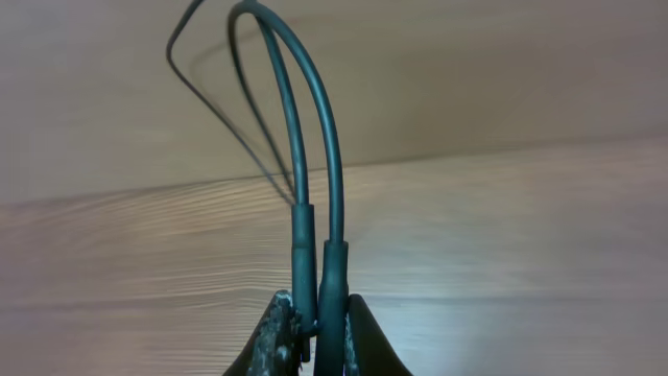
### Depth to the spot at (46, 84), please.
around 333 mm

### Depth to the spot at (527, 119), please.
around 368 mm

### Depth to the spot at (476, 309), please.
around 331 mm

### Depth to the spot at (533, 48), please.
around 291 mm

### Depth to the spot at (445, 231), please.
around 376 mm

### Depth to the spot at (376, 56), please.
around 302 mm

